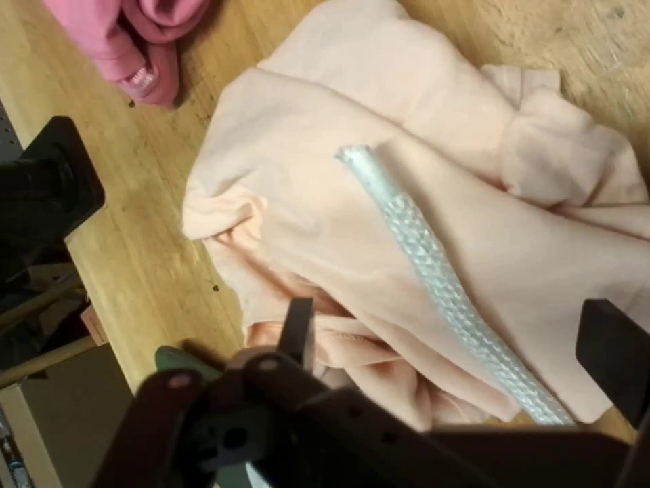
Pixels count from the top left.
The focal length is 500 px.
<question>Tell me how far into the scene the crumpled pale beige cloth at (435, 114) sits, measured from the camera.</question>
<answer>approx. 0.190m</answer>
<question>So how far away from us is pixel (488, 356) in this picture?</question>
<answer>approx. 0.197m</answer>
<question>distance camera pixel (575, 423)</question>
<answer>approx. 0.202m</answer>
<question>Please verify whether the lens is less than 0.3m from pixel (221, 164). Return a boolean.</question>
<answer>true</answer>
